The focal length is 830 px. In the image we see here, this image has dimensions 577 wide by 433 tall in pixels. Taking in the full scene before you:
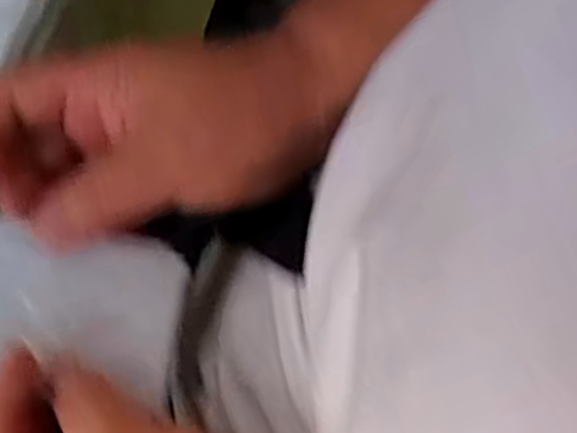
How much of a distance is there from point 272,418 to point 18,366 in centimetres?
9.6

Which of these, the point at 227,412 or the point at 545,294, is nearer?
the point at 545,294

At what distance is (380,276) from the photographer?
0.766 feet

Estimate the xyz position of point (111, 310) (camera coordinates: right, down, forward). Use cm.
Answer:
(-6.9, 3.7, 31.6)

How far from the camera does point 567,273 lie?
0.19 meters

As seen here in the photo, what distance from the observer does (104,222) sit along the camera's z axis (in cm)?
30.5

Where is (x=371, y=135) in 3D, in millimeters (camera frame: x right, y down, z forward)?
(27, -27, 282)

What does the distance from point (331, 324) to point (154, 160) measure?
89 mm

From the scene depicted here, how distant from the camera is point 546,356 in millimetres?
176

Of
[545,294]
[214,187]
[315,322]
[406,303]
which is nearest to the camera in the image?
[545,294]

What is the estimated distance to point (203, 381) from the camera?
13.81 inches

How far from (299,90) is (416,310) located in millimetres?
123

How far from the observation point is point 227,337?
342 mm

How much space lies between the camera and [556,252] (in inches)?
7.52

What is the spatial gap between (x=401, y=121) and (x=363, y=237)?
0.04 meters

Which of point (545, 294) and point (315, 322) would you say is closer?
point (545, 294)

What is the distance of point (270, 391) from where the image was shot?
0.31 m

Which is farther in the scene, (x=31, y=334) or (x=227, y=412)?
(x=227, y=412)

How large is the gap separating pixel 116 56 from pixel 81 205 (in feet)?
0.18

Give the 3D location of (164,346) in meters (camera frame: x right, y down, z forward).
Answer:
(-0.049, 0.051, 0.324)

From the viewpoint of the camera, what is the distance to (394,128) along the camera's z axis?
0.27m

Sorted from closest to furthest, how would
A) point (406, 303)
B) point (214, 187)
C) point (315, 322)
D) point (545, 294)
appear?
point (545, 294), point (406, 303), point (315, 322), point (214, 187)

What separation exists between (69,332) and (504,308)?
17.7 cm
